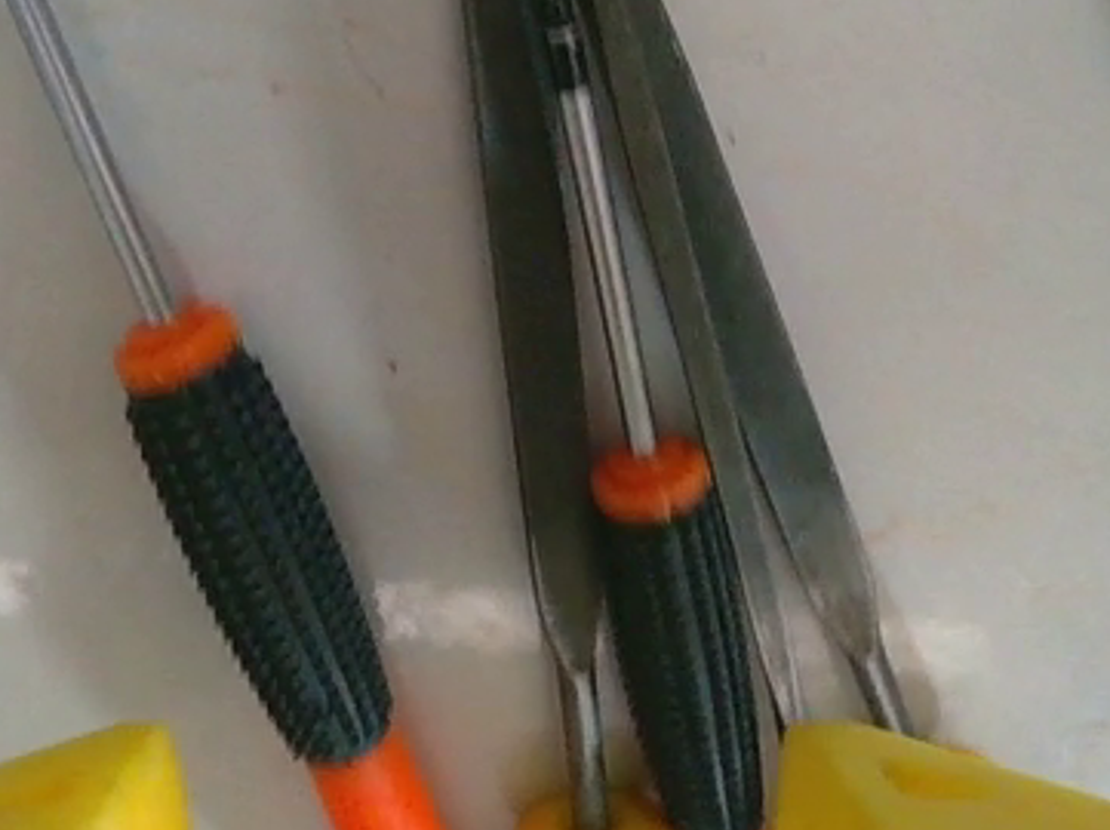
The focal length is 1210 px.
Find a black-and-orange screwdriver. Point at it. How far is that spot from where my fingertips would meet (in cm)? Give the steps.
Where the fingertips would meet: at (480, 786), depth: about 9.4 cm
Black-and-orange screwdriver: at (216, 438), depth: about 10.4 cm
Forward = object depth - fingertip depth = 10.4 - 9.4 = 1.0 cm
Right of the fingertips: about -2.2 cm
Down from the fingertips: about -2.6 cm
Distance = sqrt(forward^2 + right^2 + down^2) = sqrt(1.0^2 + (-2.2)^2 + (-2.6)^2) = 3.5 cm
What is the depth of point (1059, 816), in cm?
7.3
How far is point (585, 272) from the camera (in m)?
0.110
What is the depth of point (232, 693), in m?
0.124
